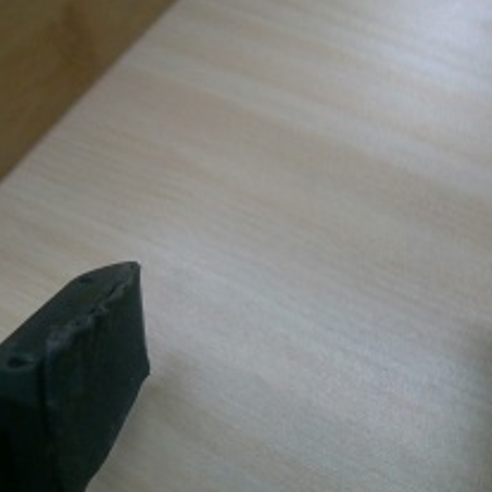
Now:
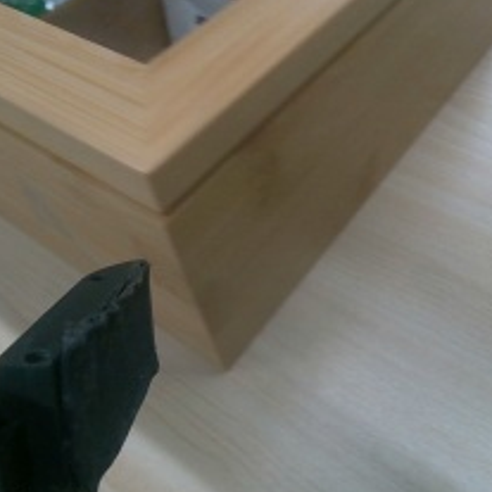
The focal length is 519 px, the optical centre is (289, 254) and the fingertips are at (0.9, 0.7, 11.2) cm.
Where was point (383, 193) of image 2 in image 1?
[120, 71]
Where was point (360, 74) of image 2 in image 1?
out of view
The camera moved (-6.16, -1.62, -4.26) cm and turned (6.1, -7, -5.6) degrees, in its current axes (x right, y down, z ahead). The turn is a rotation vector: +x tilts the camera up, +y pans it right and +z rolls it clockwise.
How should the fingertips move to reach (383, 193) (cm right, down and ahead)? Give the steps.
Match in image 1: (120, 71)
Lens distortion: small
Without the rotation = (120, 71) rotated by (-6.1, 7, 5.6) degrees = (207, 124)
Disparity in x = 207 − 383 = -176 px
Pixels from centre = 207 − 289 = -82 px
Depth = (focal length × move right − pixels from centre × move ahead) ÷ disparity = (519 × (-6.16) − (-82) × (-4.26)) ÷ (-176) = (-3197.04 − 349.32) ÷ (-176) = -3546.36 ÷ (-176) = 20.1 cm
Right of the camera = (x − centre x) × depth ÷ focal length = (383 − 289) × 20.1 ÷ 519 = 3.6 cm
Down from the camera = (y − centre y) × depth ÷ focal length = (193 − 254) × 20.1 ÷ 519 = -2.4 cm
Offset = (right, down, depth) − fingertips = (3.6, -2.4, 20.1) − (0.9, 0.7, 11.2) = (2.7, -3.1, 8.9) cm
Between the fingers? no
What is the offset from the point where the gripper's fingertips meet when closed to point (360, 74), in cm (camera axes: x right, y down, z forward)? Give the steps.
Match in image 1: out of view, so can't triangulate
Depth by eye ≈ 14.3 cm
Right of the camera = (x − centre x) × depth ÷ focal length = (360 − 289) × 14.3 ÷ 519 = 2.0 cm
Down from the camera = (y − centre y) × depth ÷ focal length = (74 − 254) × 14.3 ÷ 519 = -5.0 cm
Offset = (right, down, depth) − fingertips = (2.0, -5.0, 14.3) − (0.9, 0.7, 11.2) = (1.1, -5.7, 3.1) cm
Between the fingers? no
